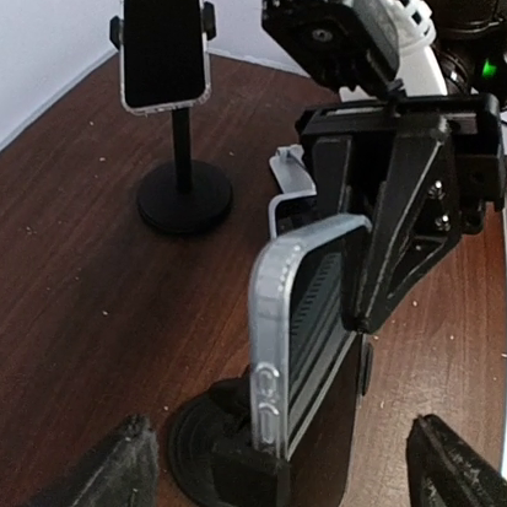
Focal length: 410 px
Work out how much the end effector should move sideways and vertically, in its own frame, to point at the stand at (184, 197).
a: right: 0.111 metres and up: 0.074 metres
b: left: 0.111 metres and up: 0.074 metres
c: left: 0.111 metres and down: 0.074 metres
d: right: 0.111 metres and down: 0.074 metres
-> c
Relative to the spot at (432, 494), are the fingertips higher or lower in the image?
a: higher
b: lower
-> a
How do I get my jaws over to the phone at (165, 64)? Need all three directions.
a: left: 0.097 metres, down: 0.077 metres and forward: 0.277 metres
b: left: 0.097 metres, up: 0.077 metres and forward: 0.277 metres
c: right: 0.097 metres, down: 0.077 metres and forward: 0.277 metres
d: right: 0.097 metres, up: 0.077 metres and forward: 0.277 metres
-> b
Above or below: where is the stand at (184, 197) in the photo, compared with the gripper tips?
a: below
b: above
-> b
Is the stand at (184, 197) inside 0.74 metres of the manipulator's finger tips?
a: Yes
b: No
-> a
